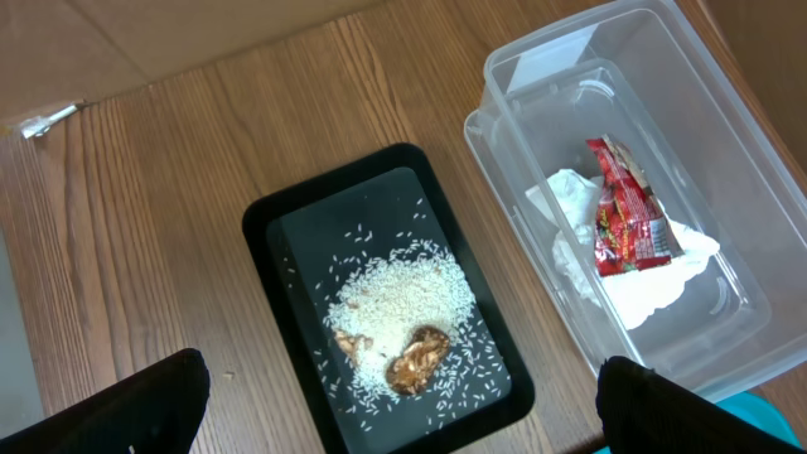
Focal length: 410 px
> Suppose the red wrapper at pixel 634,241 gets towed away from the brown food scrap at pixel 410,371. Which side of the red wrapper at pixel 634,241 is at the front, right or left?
Right.
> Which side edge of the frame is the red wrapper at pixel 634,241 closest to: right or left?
Right.
